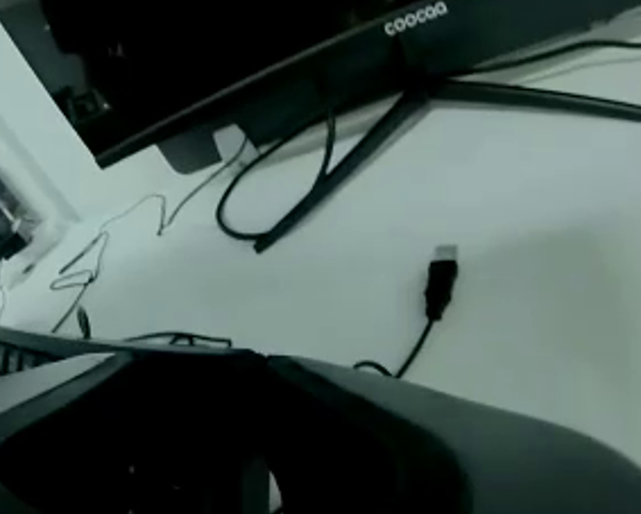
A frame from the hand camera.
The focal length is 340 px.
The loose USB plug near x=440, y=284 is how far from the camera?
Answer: Depth: 19.5 cm.
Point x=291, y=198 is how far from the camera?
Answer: Depth: 31.8 cm.
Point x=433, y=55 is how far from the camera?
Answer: Depth: 30.9 cm.
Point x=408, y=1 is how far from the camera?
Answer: Depth: 19.9 cm.
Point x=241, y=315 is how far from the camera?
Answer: Depth: 23.9 cm.
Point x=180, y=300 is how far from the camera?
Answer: Depth: 27.4 cm.
